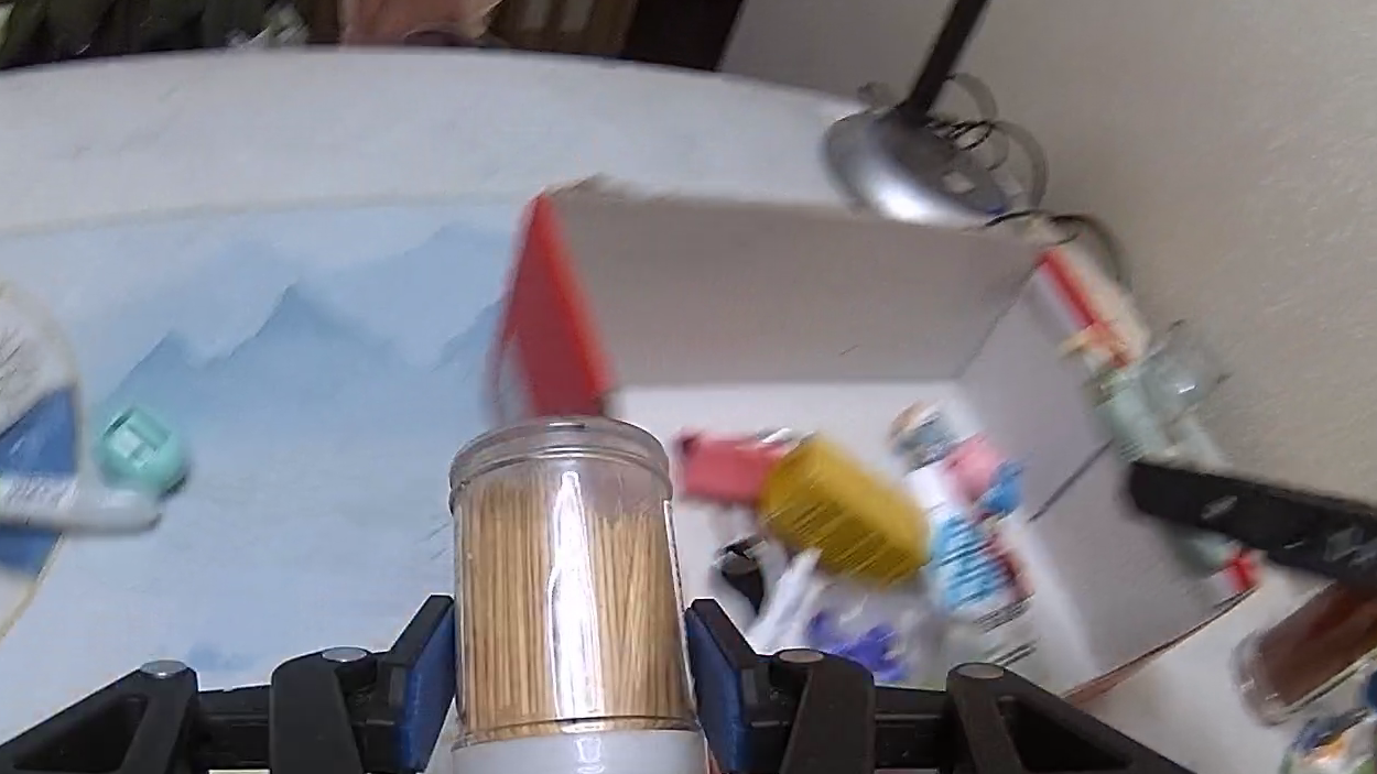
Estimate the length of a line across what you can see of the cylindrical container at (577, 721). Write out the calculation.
Real span ≈ 3.7 cm
Opposite edges: (459, 633), (681, 631)
Span in pixels = √((681 − 459)² + (633 − 631)²) = 222 px
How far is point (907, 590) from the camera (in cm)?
33.1
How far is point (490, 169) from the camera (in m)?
0.47
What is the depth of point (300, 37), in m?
1.04
